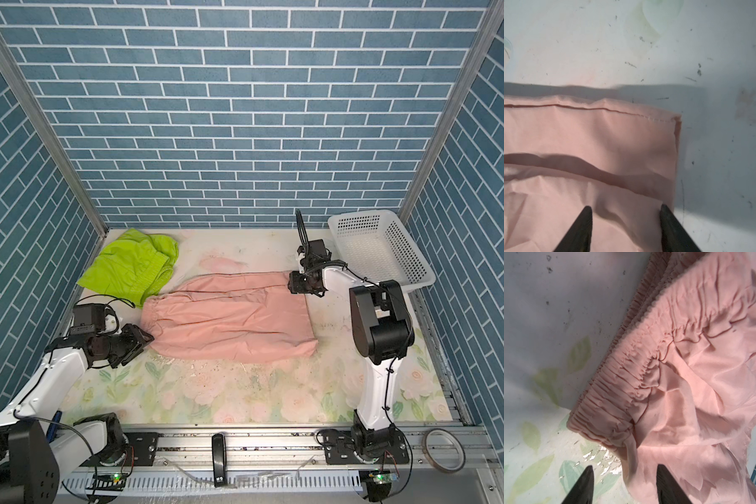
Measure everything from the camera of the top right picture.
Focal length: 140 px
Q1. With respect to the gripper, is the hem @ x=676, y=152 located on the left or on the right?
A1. right

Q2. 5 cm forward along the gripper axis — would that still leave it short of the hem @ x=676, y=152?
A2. nope

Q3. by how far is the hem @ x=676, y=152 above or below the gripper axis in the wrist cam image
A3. 2.3 cm up

